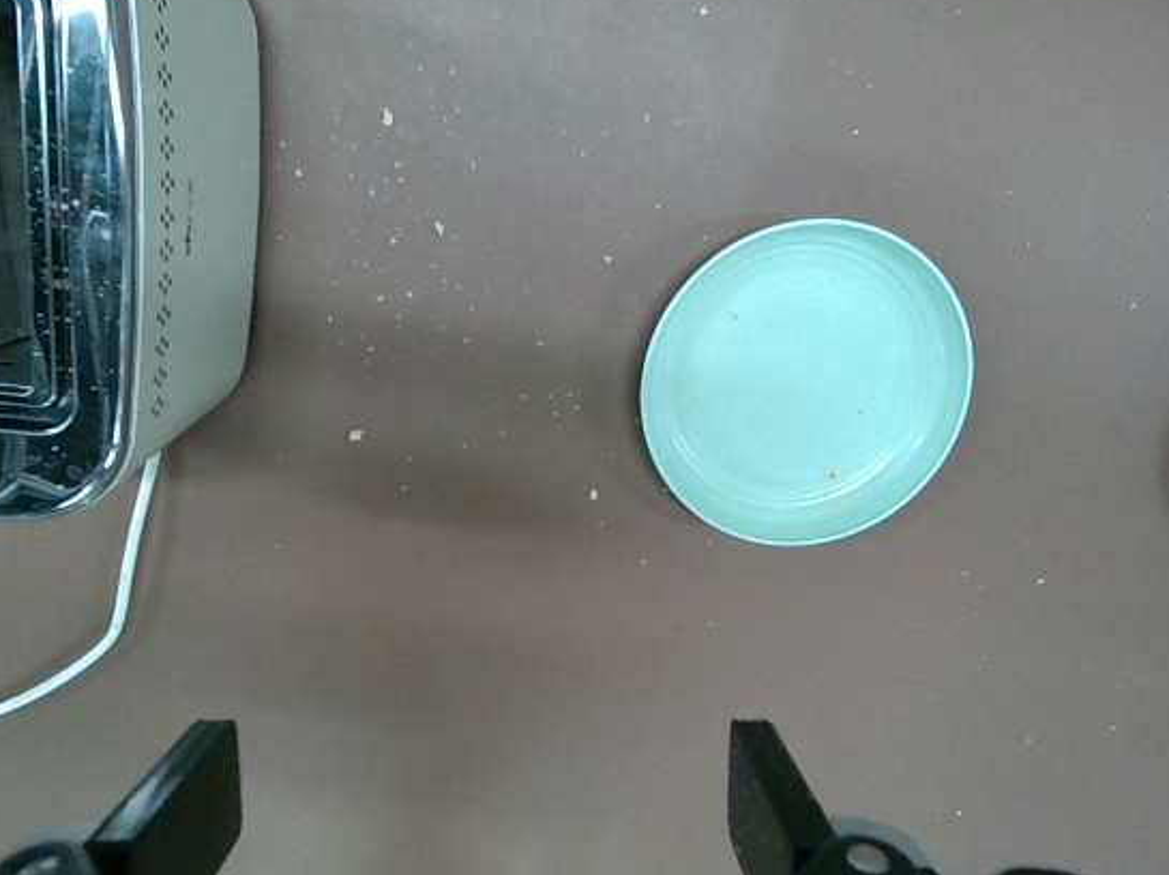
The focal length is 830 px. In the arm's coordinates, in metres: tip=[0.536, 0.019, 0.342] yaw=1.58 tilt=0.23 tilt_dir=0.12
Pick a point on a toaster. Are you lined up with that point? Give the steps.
Toaster: pixel (52, 58)
Spot straight below the gripper: (504, 346)
Offset right in the picture ~ -0.144 m
Offset up in the picture ~ 0.143 m
Picture right, in the arm's axes = (cos(yaw), sin(yaw)) = (cos(1.58), sin(1.58)) = (-0.009, 1.000)
Picture up, in the arm's axes = (-sin(yaw), cos(yaw)) = (-1.000, -0.009)
Move = offset right * picture right + offset up * picture up = -0.144 * (-0.009, 1.000) + 0.143 * (-1.000, -0.009) = (-0.142, -0.145) m
Goal = tip + move = (0.536, 0.019) + (-0.142, -0.145) = (0.394, -0.126) m
Distance to move = sqrt((-0.142)**2 + (-0.145)**2) = 0.203 m
Lined up (within 0.02 m)? 0.203 >= 0.02, so no
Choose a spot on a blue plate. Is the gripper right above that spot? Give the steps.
Blue plate: pixel (811, 361)
Spot straight below the gripper: (504, 346)
Offset right in the picture ~ 0.185 m
Offset up in the picture ~ -0.014 m
Picture right, in the arm's axes = (cos(yaw), sin(yaw)) = (cos(1.58), sin(1.58)) = (-0.009, 1.000)
Picture up, in the arm's axes = (-sin(yaw), cos(yaw)) = (-1.000, -0.009)
Move = offset right * picture right + offset up * picture up = 0.185 * (-0.009, 1.000) + (-0.014) * (-1.000, -0.009) = (0.012, 0.185) m
Goal = tip + move = (0.536, 0.019) + (0.012, 0.185) = (0.548, 0.204) m
Distance to move = sqrt(0.012**2 + 0.185**2) = 0.185 m
Lined up (within 0.02 m)? 0.185 >= 0.02, so no
